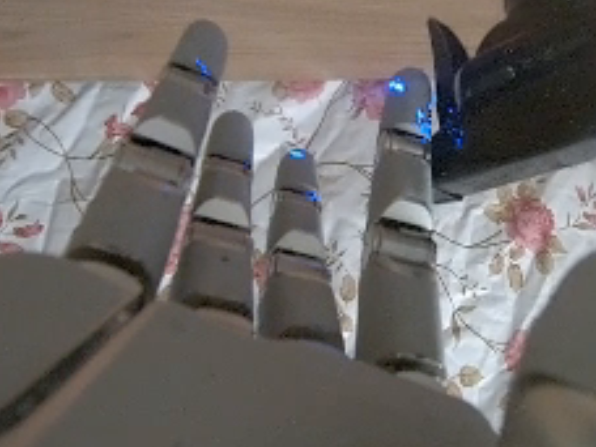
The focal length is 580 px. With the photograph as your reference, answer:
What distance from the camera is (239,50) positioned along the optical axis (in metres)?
0.551

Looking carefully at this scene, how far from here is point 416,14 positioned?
0.505 meters

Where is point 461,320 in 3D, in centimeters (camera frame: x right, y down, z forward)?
(16.8, 9.0, 57.5)

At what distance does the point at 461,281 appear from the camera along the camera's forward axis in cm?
58.2

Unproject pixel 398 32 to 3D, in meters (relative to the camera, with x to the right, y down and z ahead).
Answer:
(0.096, -0.165, 0.534)

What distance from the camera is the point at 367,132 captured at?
61.8 centimetres

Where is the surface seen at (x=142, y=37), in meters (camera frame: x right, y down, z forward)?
(-0.127, -0.146, 0.519)

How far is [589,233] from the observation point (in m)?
0.593

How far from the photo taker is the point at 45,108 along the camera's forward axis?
0.592 m

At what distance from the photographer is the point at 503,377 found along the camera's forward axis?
0.566 meters

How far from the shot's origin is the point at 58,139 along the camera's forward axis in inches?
23.16

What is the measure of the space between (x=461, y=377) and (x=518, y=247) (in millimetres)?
140

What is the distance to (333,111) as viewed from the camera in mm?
626
